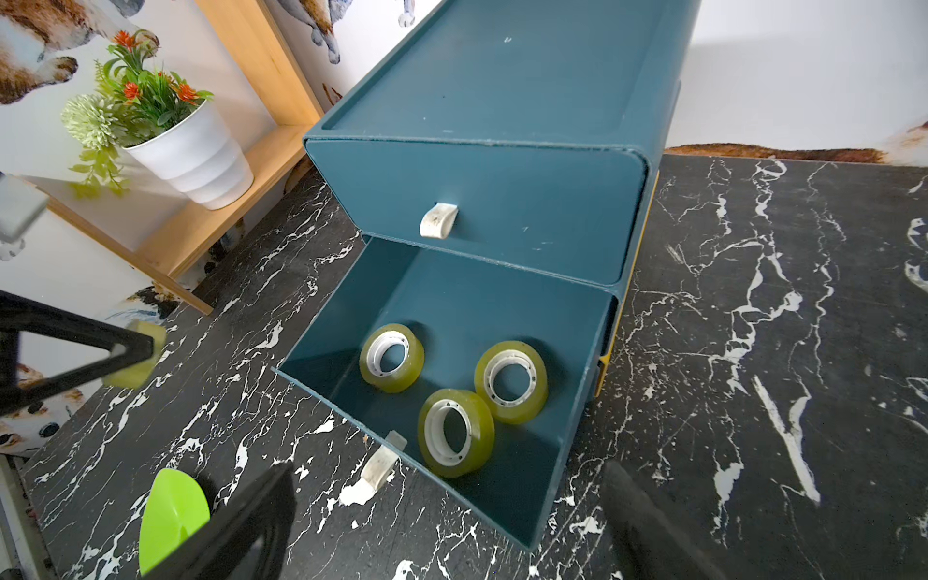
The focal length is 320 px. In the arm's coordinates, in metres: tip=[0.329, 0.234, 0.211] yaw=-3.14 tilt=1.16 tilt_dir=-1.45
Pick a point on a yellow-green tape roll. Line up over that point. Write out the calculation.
Yellow-green tape roll: pixel (449, 462)
Spot straight below the gripper: (522, 538)
Gap right in the image ~ -0.030 m
Gap up in the image ~ 0.029 m
Image right, in the arm's axes = (cos(yaw), sin(yaw)) = (cos(-3.14), sin(-3.14)) = (-1.000, -0.002)
Image up, in the arm's axes = (-sin(yaw), cos(yaw)) = (0.002, -1.000)
Move = gap right * image right + gap up * image up = -0.030 * (-1.000, -0.002) + 0.029 * (0.002, -1.000) = (0.030, -0.029) m
New position = tip + move = (0.329, 0.234) + (0.030, -0.029) = (0.359, 0.205) m
Distance to move = sqrt(0.030**2 + (-0.029)**2) = 0.042 m
Lined up before the move (within 0.02 m)? 0.042 >= 0.02, so no
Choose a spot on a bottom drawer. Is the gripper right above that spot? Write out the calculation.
Bottom drawer: pixel (465, 303)
Spot straight below the gripper: (522, 538)
Gap right in the image ~ -0.020 m
Gap up in the image ~ 0.145 m
Image right, in the arm's axes = (cos(yaw), sin(yaw)) = (cos(-3.14), sin(-3.14)) = (-1.000, -0.002)
Image up, in the arm's axes = (-sin(yaw), cos(yaw)) = (0.002, -1.000)
Move = gap right * image right + gap up * image up = -0.020 * (-1.000, -0.002) + 0.145 * (0.002, -1.000) = (0.020, -0.145) m
New position = tip + move = (0.329, 0.234) + (0.020, -0.145) = (0.349, 0.089) m
Distance to move = sqrt(0.020**2 + (-0.145)**2) = 0.146 m
Lined up (within 0.02 m)? 0.146 >= 0.02, so no
